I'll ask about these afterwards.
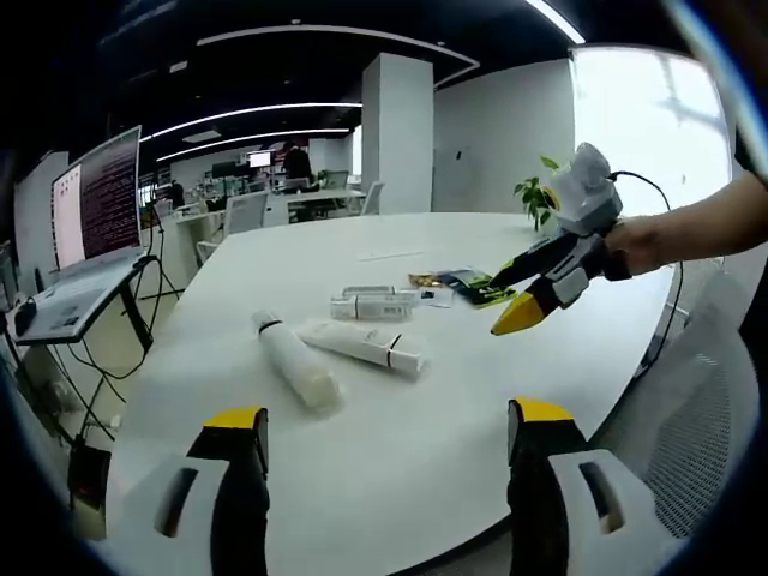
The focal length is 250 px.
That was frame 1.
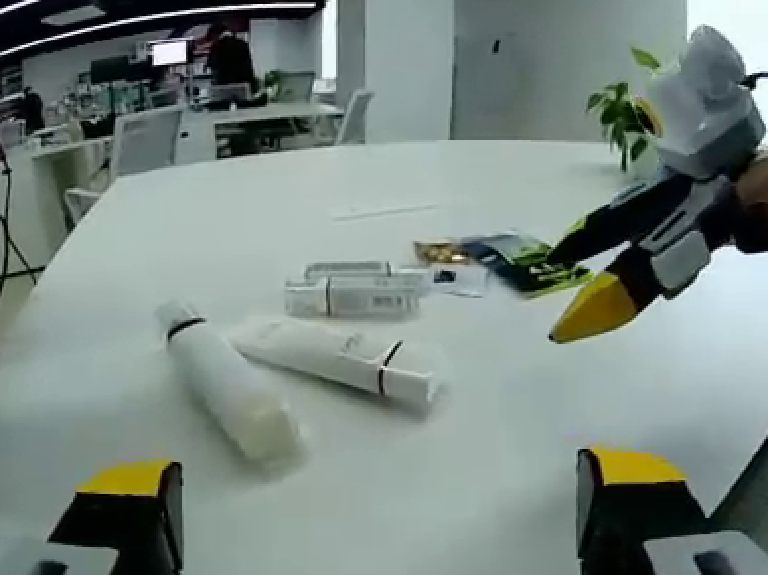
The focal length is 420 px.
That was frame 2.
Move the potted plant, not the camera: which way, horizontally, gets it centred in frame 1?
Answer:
Left.
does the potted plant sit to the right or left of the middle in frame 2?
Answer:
Right.
